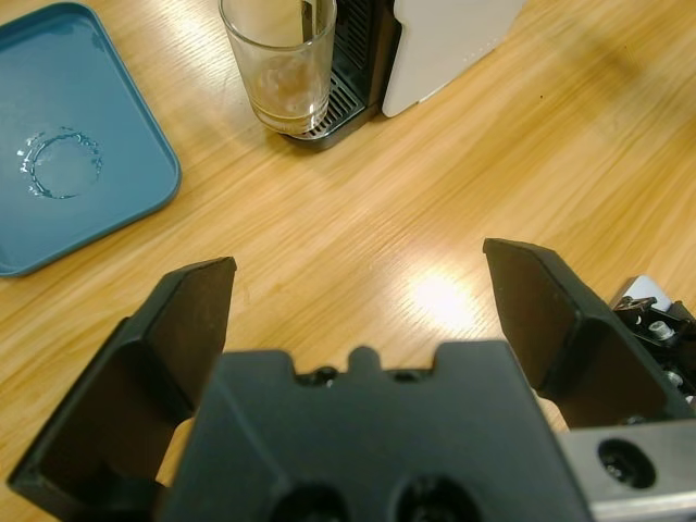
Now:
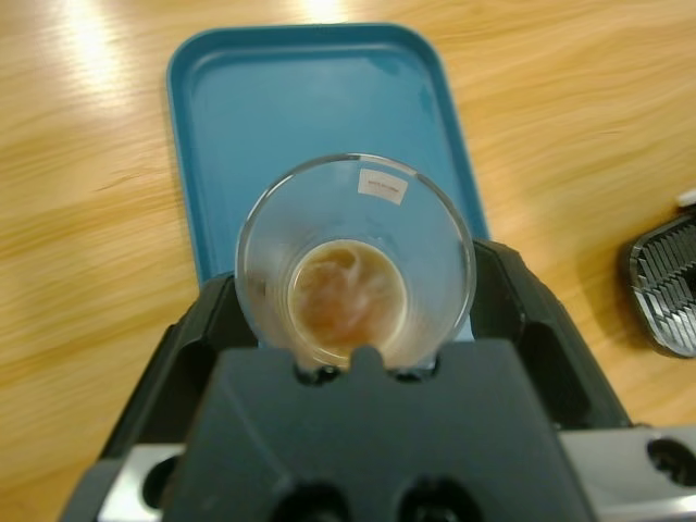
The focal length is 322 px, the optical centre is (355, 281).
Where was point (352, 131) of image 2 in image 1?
[43, 78]
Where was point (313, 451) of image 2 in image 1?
on the gripper
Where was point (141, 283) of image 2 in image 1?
out of view
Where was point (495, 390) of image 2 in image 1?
on the gripper
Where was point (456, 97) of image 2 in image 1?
[120, 31]
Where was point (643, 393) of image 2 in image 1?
[316, 184]
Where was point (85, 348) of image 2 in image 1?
out of view
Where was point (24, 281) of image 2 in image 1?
out of view
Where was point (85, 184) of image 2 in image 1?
out of view
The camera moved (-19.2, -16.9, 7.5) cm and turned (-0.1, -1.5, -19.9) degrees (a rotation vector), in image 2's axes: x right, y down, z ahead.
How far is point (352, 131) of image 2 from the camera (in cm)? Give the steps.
Match in image 1: (43, 78)
Lens distortion: too large to triangulate
Depth ≈ 20.7 cm
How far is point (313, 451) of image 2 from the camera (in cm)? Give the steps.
Match in image 1: it moves with the camera, so can't triangulate
Depth ≈ 4.4 cm
